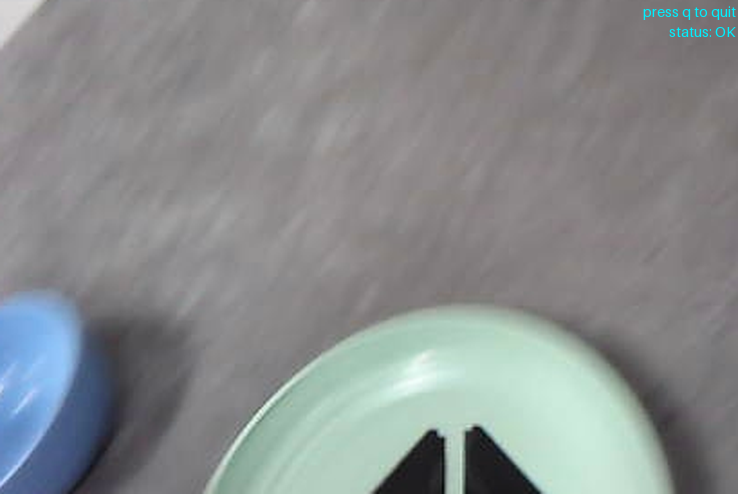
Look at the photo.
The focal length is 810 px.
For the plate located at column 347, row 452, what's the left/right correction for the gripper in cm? left: 4.7
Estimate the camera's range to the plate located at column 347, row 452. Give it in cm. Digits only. 36.1
